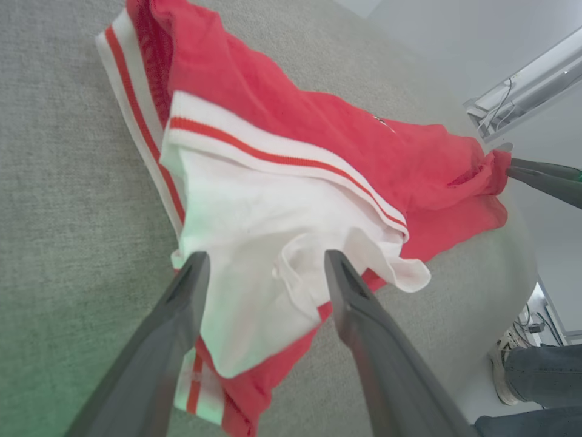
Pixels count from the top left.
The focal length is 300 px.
Which one is more in the foreground, the shoe at <500, 379> or the point at <347, 294>? point at <347, 294>
depth of the point at <139, 200>
Measure in m. Round it. 0.13
Which is closer to the camera if you compare the point at <491, 252> and the point at <62, 308>? point at <62, 308>
The point at <22, 44> vs the point at <399, 372>, which is nearer the lens? point at <399, 372>
Can you estimate how far the point at <399, 372> is from the shoe at <500, 379>? Measure in m. Round it. 1.03
How far is the point at <371, 314> from me, looking through this camera? Measure in m. Round it. 0.08
Between the point at <491, 252> and the point at <62, 308>, how far is it? Measure in m. Round it. 0.44
